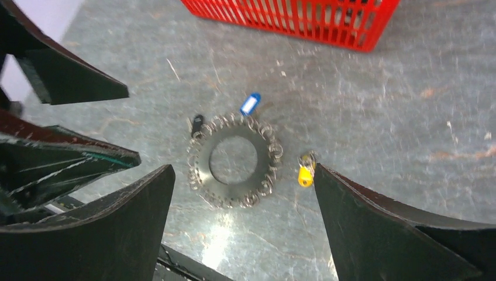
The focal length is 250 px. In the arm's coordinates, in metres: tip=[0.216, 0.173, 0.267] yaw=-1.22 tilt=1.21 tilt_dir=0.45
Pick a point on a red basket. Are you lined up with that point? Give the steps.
Red basket: at (265, 14)
Where the gripper would land if it went straight down: (286, 202)
Error right in the image: about -0.012 m
Error up in the image: about 0.312 m
Image right, in the arm's axes = (cos(yaw), sin(yaw)) = (cos(-1.22), sin(-1.22)) = (0.344, -0.939)
Image up, in the arm's axes = (-sin(yaw), cos(yaw)) = (0.939, 0.344)
Move = error right * image right + error up * image up = -0.012 * (0.344, -0.939) + 0.312 * (0.939, 0.344) = (0.289, 0.119) m
Target = tip + move = (0.216, 0.173) + (0.289, 0.119) = (0.505, 0.292) m
Length of the move = sqrt(0.289^2 + 0.119^2) = 0.313 m
Lined up (within 0.02 m)? 0.313 >= 0.02, so no
